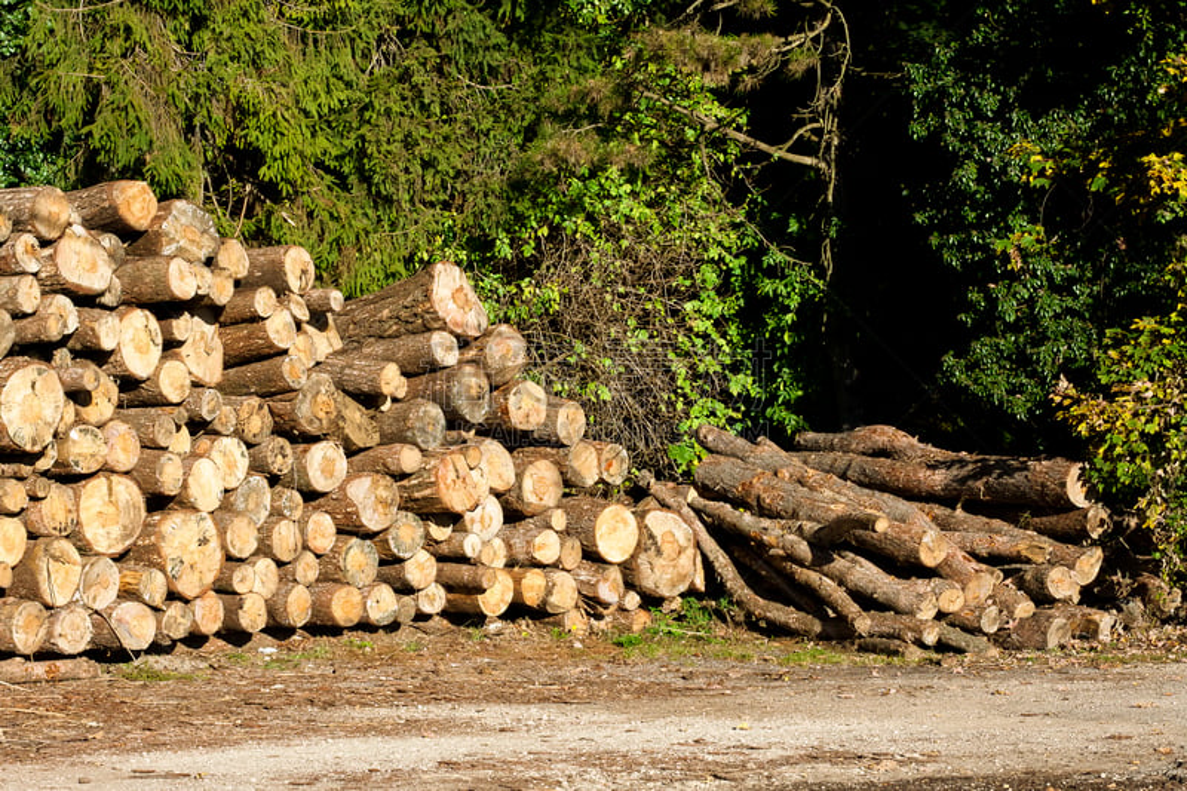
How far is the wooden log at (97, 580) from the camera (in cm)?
1679.7
